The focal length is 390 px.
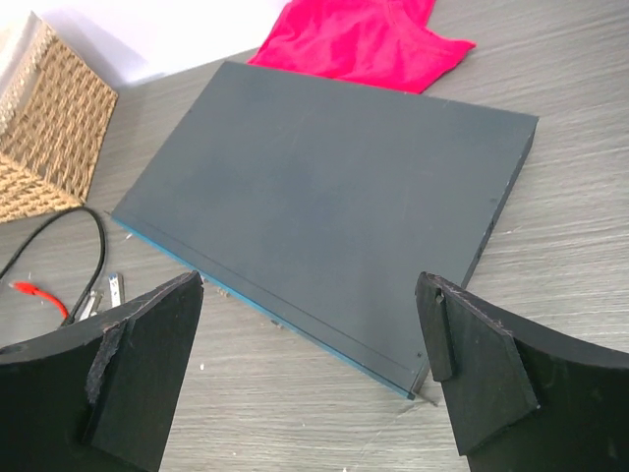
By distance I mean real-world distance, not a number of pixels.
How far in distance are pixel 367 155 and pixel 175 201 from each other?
246 mm

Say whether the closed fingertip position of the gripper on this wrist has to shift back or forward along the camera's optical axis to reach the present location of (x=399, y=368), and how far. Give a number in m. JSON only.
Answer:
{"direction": "forward", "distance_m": 0.165}

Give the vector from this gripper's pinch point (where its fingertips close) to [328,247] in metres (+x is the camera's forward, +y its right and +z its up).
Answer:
(0.231, 0.015, 0.006)

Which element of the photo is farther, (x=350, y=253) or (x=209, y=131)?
(x=209, y=131)

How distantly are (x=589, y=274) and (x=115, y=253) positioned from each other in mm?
562

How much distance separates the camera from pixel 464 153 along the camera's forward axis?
37.4 cm

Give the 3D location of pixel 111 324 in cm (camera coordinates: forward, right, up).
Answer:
(8.8, -4.7, -2.1)

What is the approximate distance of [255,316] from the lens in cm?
42.5

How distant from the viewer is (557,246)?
35.1cm

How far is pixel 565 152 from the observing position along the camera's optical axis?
1.264 feet

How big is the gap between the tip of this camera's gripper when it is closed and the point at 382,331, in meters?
0.20

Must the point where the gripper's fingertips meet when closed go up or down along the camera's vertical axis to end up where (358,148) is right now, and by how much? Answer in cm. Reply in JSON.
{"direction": "up", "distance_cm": 11.2}

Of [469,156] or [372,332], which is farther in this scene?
[469,156]

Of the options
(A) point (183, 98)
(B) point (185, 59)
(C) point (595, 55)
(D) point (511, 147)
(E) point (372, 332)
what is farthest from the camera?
(B) point (185, 59)

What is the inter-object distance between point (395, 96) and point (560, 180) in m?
0.19

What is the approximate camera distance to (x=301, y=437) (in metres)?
0.36

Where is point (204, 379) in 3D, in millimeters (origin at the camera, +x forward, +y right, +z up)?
(414, -120, -155)

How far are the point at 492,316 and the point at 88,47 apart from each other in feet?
2.72

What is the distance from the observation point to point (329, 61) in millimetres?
516

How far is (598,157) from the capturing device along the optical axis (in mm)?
373

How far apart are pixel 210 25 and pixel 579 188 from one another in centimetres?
59.9

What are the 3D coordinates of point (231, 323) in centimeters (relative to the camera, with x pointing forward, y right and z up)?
(43.2, -9.5, -9.8)

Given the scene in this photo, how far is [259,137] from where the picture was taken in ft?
1.56

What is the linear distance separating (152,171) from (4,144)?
199mm

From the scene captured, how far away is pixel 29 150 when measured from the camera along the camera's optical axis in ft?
1.78

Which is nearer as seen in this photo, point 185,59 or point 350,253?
point 350,253

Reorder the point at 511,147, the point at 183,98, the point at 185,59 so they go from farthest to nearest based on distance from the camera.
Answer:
the point at 185,59, the point at 183,98, the point at 511,147
